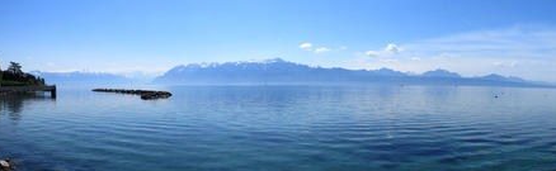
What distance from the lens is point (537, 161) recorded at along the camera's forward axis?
1978 cm

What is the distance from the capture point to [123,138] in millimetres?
28884

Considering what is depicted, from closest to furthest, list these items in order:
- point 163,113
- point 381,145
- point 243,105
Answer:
point 381,145
point 163,113
point 243,105

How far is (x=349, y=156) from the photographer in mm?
21420

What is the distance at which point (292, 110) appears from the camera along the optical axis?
55757mm

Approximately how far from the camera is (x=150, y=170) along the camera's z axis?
1837 cm

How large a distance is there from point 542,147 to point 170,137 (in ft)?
87.3

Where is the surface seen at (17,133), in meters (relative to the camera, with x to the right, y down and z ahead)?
(-20.89, 3.85, 31.54)

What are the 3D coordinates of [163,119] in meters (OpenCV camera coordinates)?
(-12.99, 3.89, 43.72)

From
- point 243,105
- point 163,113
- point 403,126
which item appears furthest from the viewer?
point 243,105

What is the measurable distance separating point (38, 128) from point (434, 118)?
40.6 meters

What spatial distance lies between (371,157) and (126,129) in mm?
22852

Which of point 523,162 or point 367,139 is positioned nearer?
point 523,162

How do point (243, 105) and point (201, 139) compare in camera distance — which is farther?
point (243, 105)

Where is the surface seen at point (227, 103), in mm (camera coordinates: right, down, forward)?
(-10115, 3620, 77836)

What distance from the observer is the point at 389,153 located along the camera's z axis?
867 inches

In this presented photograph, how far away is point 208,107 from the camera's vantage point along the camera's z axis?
6648 cm

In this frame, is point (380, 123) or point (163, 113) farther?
point (163, 113)

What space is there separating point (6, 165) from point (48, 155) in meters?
3.41

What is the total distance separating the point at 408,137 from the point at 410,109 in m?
31.0

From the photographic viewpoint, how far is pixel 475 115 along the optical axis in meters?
47.3

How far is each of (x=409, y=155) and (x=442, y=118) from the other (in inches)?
974

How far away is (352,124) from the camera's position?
36966 millimetres
